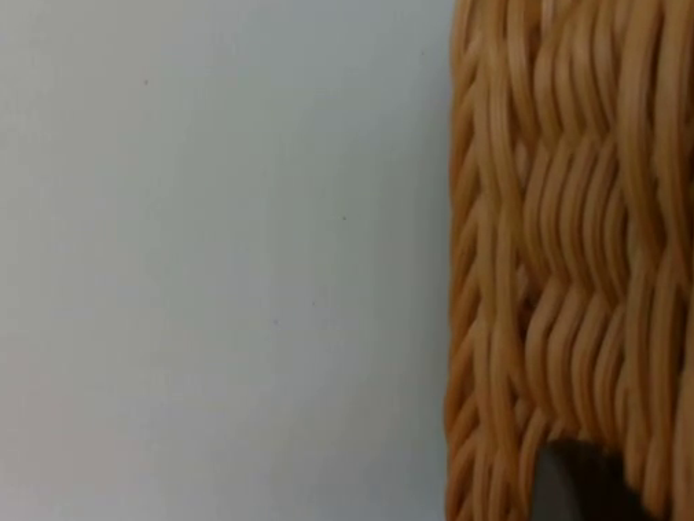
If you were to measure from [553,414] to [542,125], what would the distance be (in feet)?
0.136

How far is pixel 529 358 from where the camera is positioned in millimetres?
125

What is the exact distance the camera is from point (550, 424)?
4.90 inches

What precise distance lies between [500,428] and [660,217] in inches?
2.01

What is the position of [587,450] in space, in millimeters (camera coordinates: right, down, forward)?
(32, 25, 115)

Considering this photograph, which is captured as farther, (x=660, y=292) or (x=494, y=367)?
(x=494, y=367)

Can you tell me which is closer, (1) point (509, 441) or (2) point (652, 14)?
(2) point (652, 14)

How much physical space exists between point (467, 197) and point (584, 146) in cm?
3.0

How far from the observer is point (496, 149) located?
0.129 metres

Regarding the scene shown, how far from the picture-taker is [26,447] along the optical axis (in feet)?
0.609

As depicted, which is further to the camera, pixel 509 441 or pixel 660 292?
pixel 509 441

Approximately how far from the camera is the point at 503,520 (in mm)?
138

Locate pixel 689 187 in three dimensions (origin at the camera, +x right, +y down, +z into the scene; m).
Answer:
(0.036, -0.008, 0.091)

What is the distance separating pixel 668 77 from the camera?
0.300ft

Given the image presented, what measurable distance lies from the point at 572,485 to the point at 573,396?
1.6 cm

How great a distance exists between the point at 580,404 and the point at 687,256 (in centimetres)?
3.0

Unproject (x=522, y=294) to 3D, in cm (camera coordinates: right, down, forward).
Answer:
(2.7, 0.5, 12.8)

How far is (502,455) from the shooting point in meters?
0.135

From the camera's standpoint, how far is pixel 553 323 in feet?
0.398

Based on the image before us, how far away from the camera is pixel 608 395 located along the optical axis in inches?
4.27

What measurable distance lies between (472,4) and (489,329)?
53 mm
